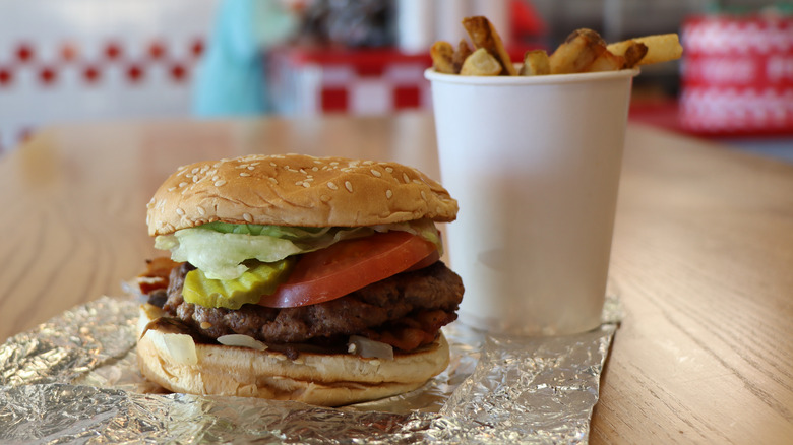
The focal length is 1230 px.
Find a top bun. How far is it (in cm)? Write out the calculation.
Location: (296, 194)
Endpoints: (153, 197), (448, 194)
Size in pixels = sqrt((448 - 153)**2 + (197 - 194)**2) = 295 px
Actual size ~ 10.5 cm
Depth = focal length * actual size / size in pixels = 1230 * 10.5 / 295 = 43.8 cm
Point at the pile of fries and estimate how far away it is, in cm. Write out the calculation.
Location: (544, 63)
Endpoints: (430, 53), (682, 51)
Size in pixels = sqrt((682 - 430)**2 + (53 - 51)**2) = 252 px
Actual size ~ 9.5 cm
Depth = focal length * actual size / size in pixels = 1230 * 9.5 / 252 = 46.4 cm
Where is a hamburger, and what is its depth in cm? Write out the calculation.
Location: (296, 279)
Endpoints: (140, 285), (454, 273)
Size in pixels = sqrt((454 - 140)**2 + (285 - 273)**2) = 314 px
Actual size ~ 11.3 cm
Depth = focal length * actual size / size in pixels = 1230 * 11.3 / 314 = 44.3 cm
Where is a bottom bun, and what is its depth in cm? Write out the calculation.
Location: (281, 371)
Endpoints: (140, 362), (436, 374)
Size in pixels = sqrt((436 - 140)**2 + (374 - 362)**2) = 296 px
Actual size ~ 10.6 cm
Depth = focal length * actual size / size in pixels = 1230 * 10.6 / 296 = 44.0 cm
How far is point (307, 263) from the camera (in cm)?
44.6
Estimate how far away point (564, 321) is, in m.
0.50
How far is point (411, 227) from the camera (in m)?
0.46
